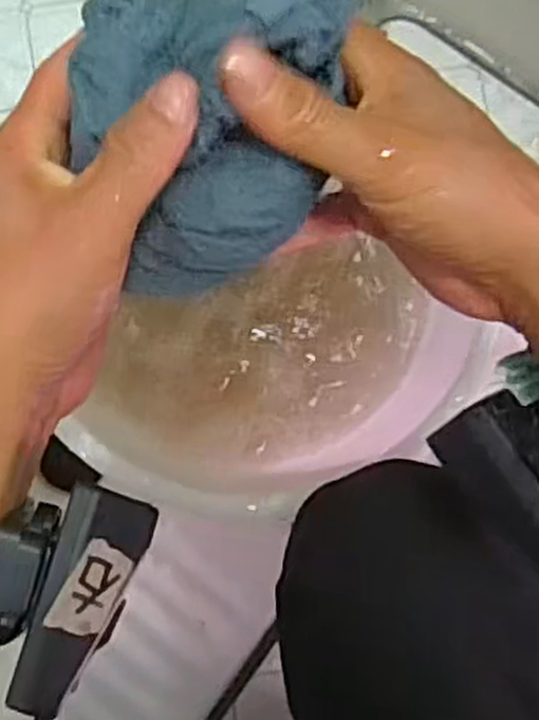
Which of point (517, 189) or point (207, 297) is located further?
point (207, 297)

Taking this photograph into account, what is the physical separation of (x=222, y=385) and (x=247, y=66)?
0.319 metres

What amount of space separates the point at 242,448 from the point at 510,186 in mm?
320

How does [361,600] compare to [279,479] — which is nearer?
[361,600]

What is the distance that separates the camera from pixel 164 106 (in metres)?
0.266

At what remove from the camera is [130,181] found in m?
0.264

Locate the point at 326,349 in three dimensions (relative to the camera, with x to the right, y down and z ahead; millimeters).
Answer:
(36, -8, 559)

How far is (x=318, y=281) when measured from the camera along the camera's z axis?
568 mm

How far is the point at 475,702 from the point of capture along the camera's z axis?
387mm

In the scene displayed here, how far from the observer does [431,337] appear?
56.2 centimetres

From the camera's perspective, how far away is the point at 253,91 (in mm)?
254

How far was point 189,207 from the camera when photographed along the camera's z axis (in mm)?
292

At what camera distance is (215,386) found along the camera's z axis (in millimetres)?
551

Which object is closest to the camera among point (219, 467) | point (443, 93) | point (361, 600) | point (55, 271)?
point (55, 271)

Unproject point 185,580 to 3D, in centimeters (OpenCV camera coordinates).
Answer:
(-6.8, 17.3, 66.6)

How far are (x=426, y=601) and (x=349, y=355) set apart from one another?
189mm

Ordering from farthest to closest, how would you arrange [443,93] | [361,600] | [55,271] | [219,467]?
[219,467], [361,600], [443,93], [55,271]

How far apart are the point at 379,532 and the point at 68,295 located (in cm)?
23.0

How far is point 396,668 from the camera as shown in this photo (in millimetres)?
411

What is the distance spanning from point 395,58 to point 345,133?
56 mm

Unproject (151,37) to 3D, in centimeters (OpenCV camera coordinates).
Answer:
(-3.9, -10.7, 26.7)

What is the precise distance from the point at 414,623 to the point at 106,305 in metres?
0.229

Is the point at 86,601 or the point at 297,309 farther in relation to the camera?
the point at 297,309
